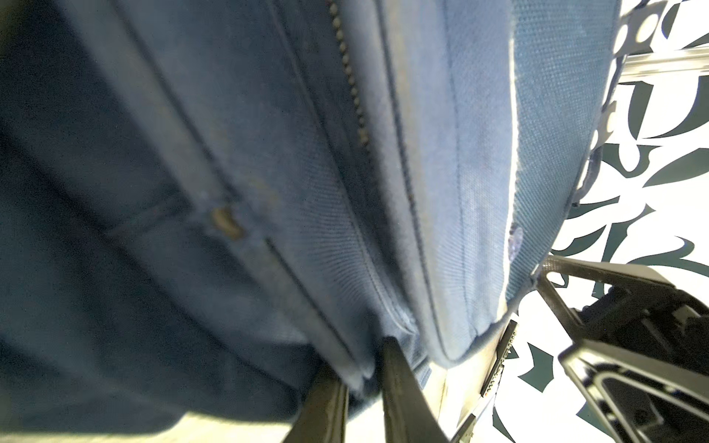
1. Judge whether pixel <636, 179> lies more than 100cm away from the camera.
no
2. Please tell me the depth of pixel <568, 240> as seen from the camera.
61cm
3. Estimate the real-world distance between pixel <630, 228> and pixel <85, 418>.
81cm
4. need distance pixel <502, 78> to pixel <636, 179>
73cm
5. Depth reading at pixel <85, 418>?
6cm
